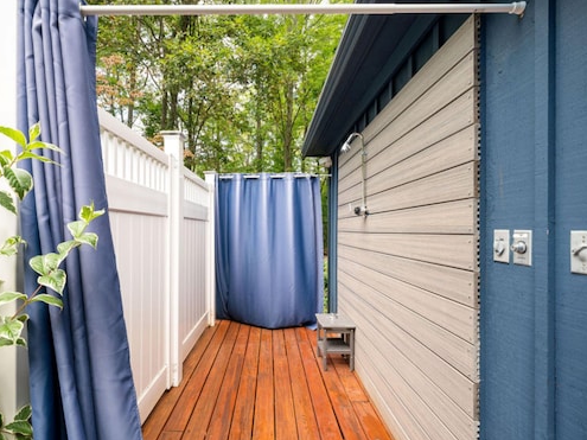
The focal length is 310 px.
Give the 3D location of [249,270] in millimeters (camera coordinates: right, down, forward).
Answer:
(-517, 585, 3490)

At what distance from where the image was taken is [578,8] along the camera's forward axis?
0.79 m

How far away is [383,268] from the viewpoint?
187 cm

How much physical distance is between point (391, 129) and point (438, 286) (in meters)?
0.90

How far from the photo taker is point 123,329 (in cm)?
91

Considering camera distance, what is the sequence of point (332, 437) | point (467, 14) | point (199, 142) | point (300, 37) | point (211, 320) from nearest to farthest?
point (467, 14), point (332, 437), point (211, 320), point (300, 37), point (199, 142)

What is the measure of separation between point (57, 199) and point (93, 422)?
647 millimetres

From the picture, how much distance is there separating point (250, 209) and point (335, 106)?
1.72 metres

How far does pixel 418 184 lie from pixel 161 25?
13.8 feet

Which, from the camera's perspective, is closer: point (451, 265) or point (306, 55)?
point (451, 265)

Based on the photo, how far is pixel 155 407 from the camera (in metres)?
1.72

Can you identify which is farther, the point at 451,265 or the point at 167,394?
the point at 167,394

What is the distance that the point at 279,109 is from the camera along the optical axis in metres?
5.81

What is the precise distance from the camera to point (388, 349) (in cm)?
177

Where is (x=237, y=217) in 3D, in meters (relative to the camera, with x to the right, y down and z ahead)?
(-0.66, -0.03, 3.54)

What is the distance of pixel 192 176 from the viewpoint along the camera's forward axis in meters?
2.61

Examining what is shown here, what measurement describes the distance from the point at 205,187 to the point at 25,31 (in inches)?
96.1

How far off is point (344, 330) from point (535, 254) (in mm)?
1704

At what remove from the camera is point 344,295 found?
287 centimetres

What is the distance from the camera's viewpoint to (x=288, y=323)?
3.37 m

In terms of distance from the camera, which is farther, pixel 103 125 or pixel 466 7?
pixel 103 125

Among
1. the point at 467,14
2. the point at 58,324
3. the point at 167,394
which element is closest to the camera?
the point at 58,324

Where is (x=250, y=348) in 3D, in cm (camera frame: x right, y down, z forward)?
(-39, 115, 273)
